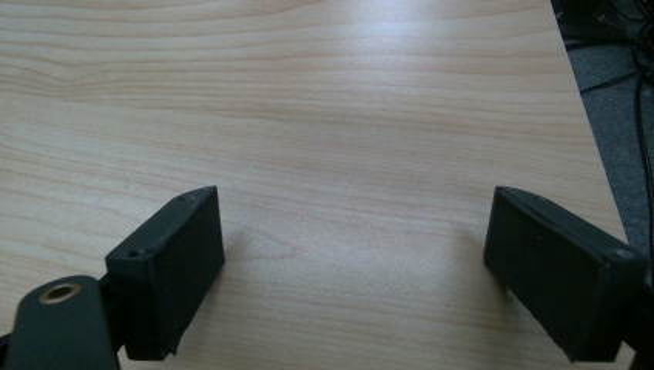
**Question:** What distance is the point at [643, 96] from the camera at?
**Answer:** Roughly 106.5 centimetres

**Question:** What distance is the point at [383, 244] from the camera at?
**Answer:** Roughly 10.6 centimetres

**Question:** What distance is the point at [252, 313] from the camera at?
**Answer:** Roughly 9.6 centimetres

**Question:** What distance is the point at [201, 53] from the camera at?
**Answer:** Roughly 14.6 centimetres

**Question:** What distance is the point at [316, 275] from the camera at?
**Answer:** Roughly 10.1 centimetres

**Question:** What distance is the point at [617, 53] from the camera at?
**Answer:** Roughly 116.0 centimetres

